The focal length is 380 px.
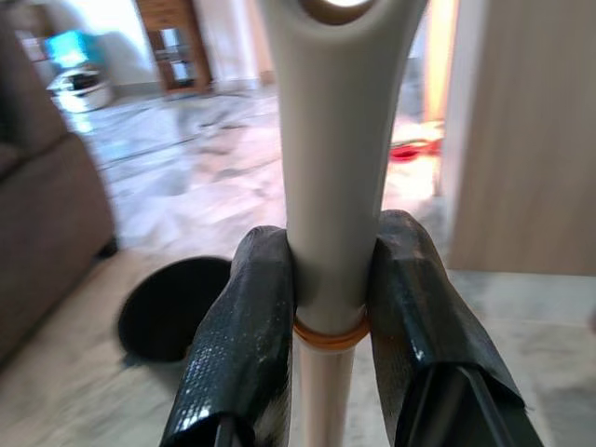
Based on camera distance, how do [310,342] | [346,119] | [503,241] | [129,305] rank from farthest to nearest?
1. [503,241]
2. [129,305]
3. [310,342]
4. [346,119]

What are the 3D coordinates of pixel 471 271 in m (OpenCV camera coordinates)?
(0.463, 0.133, 1.033)

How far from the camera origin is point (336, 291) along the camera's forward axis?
8.6 centimetres

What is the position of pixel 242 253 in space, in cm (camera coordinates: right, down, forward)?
(-1.3, 0.7, 8.2)

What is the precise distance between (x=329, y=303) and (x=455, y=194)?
0.929 metres

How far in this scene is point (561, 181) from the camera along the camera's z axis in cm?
83.1

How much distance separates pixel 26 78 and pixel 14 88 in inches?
1.82

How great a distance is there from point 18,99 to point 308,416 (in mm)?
1095

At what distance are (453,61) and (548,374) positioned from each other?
2.622ft

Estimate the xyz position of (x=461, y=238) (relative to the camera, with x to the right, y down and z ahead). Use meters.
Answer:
(0.407, 0.041, 0.965)

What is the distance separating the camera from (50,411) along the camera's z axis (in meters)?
0.880

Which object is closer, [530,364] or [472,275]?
[530,364]

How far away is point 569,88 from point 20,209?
1228mm

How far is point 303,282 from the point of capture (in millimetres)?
87

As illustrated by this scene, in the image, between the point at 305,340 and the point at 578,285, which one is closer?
the point at 305,340

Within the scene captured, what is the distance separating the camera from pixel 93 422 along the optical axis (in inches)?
33.32

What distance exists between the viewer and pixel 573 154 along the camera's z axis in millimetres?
802

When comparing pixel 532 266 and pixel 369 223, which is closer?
pixel 369 223

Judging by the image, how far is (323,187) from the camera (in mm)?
70

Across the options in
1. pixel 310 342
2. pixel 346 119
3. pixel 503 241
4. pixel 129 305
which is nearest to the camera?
pixel 346 119

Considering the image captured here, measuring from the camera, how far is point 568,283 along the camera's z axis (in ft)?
3.151

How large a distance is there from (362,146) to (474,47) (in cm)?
85.9

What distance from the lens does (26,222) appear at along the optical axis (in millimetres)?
913
